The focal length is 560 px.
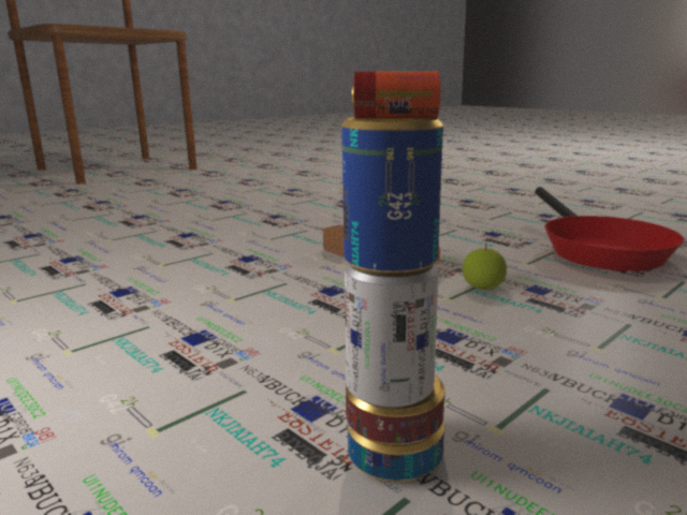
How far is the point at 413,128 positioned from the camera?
1.228 ft

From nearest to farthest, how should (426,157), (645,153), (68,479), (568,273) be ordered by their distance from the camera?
(426,157) → (68,479) → (568,273) → (645,153)

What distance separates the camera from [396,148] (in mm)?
376

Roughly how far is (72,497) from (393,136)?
0.379 m

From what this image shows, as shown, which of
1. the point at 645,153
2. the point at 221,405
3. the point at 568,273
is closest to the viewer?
the point at 221,405

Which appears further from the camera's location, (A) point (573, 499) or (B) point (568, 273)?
(B) point (568, 273)

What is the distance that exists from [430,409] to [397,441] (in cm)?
3.7

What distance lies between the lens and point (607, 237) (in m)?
1.105

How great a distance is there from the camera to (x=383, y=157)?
379 millimetres

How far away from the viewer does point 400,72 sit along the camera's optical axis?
39.4cm

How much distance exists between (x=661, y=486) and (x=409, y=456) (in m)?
0.209

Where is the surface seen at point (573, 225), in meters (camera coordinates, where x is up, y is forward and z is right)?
(0.065, 1.114, 0.470)

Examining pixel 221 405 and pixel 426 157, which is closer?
pixel 426 157

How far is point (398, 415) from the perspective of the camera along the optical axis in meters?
0.436

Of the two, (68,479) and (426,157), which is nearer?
(426,157)

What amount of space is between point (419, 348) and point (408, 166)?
0.457 ft

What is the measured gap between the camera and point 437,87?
387 millimetres

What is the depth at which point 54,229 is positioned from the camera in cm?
125.9

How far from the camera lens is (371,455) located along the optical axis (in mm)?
455

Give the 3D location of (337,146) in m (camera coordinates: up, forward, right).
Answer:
(0.526, 2.647, -0.027)

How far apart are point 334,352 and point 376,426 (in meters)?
0.239

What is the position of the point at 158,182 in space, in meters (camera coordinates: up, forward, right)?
(0.233, 1.781, -0.578)

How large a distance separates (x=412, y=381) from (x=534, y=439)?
0.161 m
